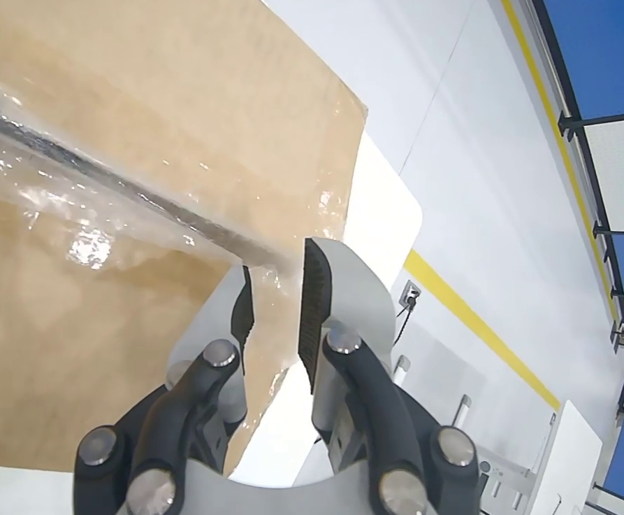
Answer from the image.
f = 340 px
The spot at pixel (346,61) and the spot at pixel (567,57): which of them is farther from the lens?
spot at pixel (567,57)
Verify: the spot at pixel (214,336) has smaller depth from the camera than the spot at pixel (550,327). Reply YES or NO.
YES.
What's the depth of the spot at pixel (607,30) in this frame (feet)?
6.0
